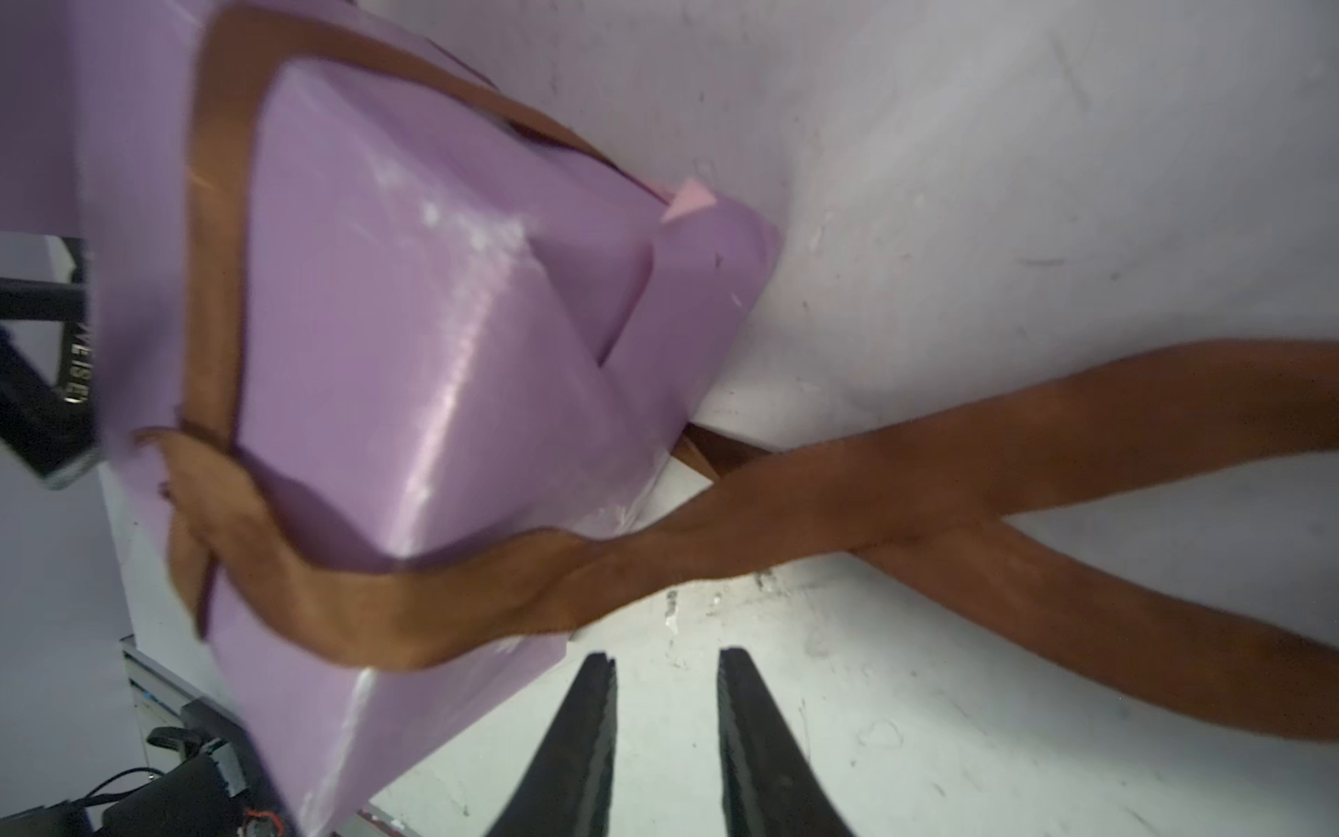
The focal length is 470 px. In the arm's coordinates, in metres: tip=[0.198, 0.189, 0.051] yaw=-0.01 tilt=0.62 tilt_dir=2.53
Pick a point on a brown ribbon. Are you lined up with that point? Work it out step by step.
Brown ribbon: at (904, 492)
Going straight down, the gripper lands at: (737, 588)
Offset right in the picture ≈ 0.040 m
Offset up in the picture ≈ 0.033 m
Picture right, in the arm's axes = (cos(yaw), sin(yaw)) = (cos(-0.01), sin(-0.01)) = (1.000, -0.010)
Picture up, in the arm's axes = (-sin(yaw), cos(yaw)) = (0.010, 1.000)
Move = offset right × picture right + offset up × picture up = 0.040 × (1.000, -0.010) + 0.033 × (0.010, 1.000) = (0.040, 0.033) m
New position = tip + move = (0.198, 0.189) + (0.040, 0.033) = (0.238, 0.222) m
Length of the move = √(0.040² + 0.033²) = 0.052 m
Lined up (within 0.02 m)? 0.052 ≥ 0.02, so no
